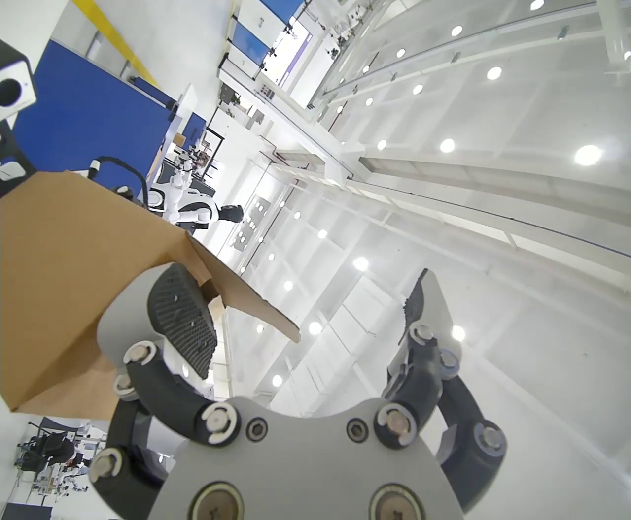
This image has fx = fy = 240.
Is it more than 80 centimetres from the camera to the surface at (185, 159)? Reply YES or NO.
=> YES.
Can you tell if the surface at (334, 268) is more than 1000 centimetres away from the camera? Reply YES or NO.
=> NO.
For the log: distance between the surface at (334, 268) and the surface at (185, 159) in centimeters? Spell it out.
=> Four hundred eighty-nine centimetres.
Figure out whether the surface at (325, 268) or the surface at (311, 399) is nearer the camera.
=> The surface at (311, 399).
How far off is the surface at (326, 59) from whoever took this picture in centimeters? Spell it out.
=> Six hundred seventeen centimetres.
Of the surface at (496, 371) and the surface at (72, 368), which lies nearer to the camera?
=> The surface at (72, 368).
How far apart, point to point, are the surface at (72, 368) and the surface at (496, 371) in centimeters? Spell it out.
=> Three hundred ninety-seven centimetres.
